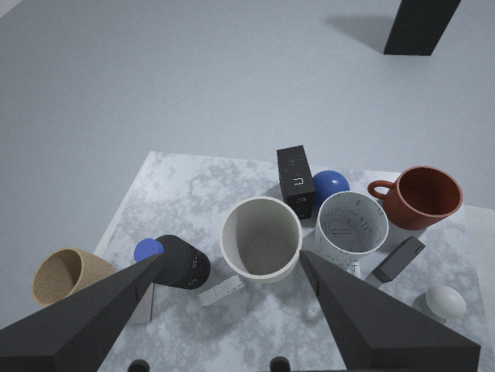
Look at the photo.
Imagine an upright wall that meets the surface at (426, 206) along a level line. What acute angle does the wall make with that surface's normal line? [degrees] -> Around 1°.
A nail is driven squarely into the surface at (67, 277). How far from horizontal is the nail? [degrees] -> Around 8°.
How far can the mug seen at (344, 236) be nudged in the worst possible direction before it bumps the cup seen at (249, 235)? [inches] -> Around 1.0 inches.
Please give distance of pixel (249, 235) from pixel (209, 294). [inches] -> Around 4.1 inches.
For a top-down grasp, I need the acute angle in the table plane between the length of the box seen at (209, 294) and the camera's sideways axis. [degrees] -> Around 25°.
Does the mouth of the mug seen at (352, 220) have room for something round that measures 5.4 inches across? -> No.
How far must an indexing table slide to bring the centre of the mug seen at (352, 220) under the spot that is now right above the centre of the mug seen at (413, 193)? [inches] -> Around 5.1 inches.
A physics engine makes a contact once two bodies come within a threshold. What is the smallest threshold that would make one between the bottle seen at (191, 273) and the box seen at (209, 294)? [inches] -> Around 0.6 inches.
